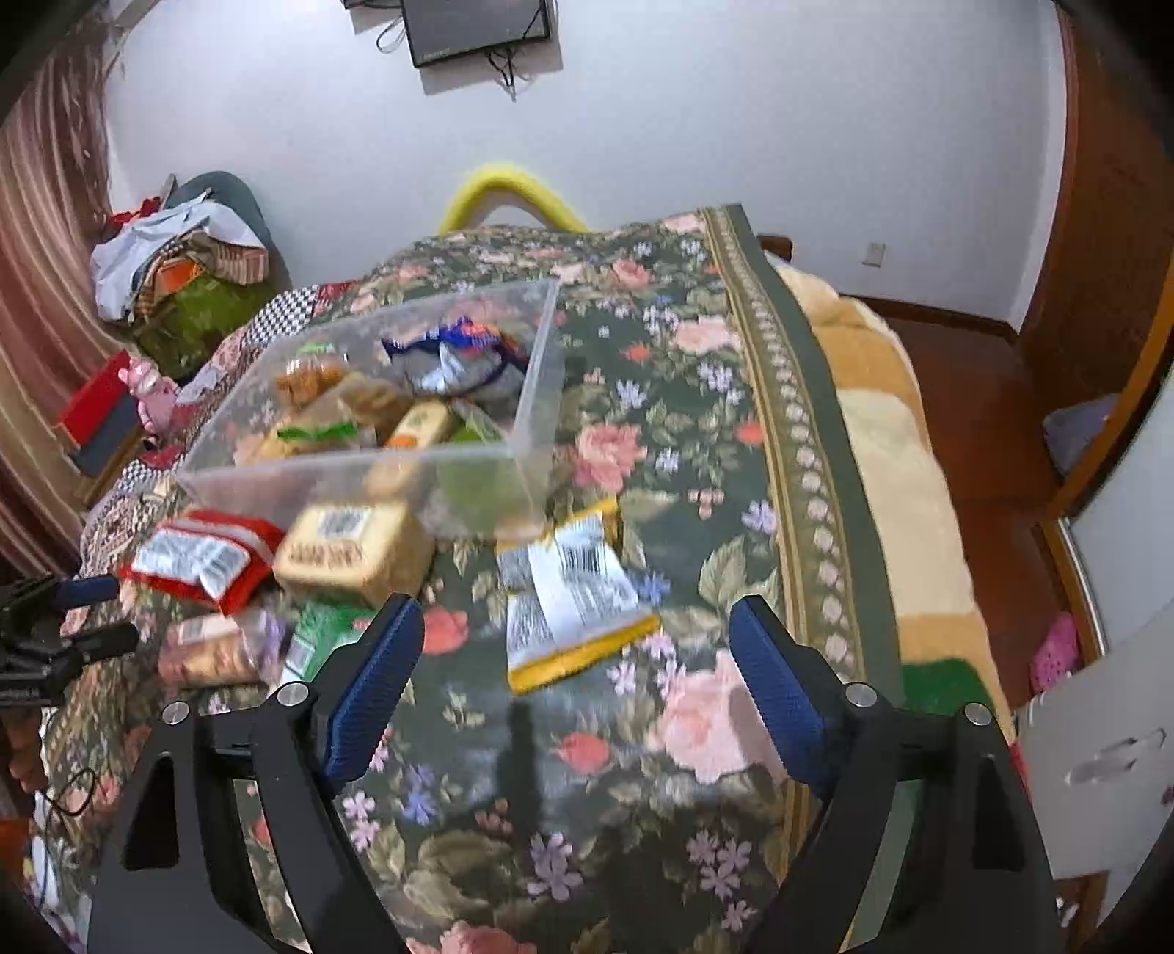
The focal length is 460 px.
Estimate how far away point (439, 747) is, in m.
0.165
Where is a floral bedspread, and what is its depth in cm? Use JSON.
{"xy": [621, 806], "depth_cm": 14.0}
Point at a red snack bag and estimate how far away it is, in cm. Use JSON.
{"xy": [210, 558], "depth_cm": 19.3}
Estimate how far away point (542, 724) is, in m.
0.169
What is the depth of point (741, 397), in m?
0.275
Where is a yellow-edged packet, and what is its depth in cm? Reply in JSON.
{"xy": [572, 610], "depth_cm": 17.7}
